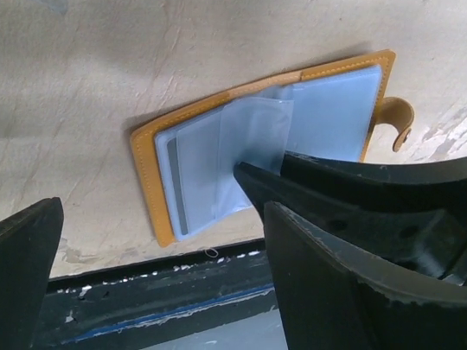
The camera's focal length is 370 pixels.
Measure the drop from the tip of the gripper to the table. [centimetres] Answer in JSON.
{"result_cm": 5.4}
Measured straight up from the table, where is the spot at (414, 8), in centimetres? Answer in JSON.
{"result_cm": 0.0}
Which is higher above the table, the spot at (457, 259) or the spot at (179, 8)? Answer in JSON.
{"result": "spot at (457, 259)"}
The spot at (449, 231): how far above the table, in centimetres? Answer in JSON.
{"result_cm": 11.1}
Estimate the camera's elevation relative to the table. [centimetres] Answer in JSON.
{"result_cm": 14.7}
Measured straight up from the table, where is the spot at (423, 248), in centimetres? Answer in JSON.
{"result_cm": 11.2}
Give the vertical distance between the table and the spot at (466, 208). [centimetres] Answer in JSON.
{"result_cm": 10.4}
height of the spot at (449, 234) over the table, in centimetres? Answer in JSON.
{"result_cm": 11.2}
